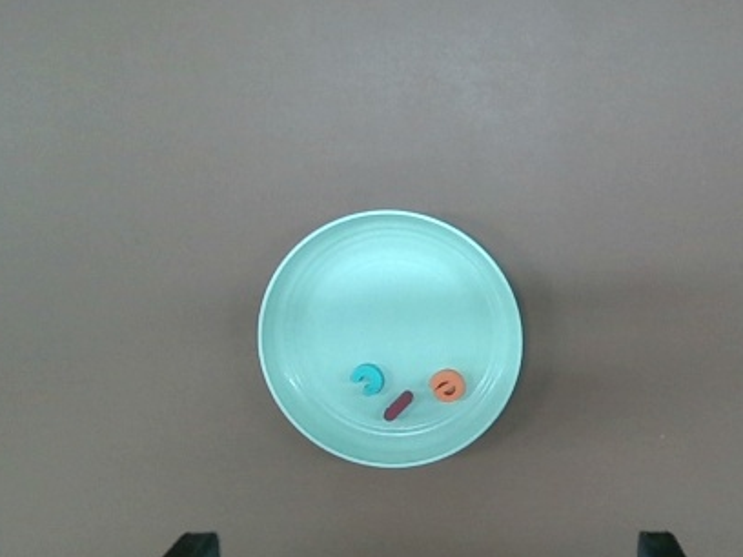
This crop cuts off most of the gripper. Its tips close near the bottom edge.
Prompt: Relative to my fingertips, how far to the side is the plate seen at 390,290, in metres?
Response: Around 0.055m left.

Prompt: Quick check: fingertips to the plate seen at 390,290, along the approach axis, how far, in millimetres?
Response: 381mm forward.

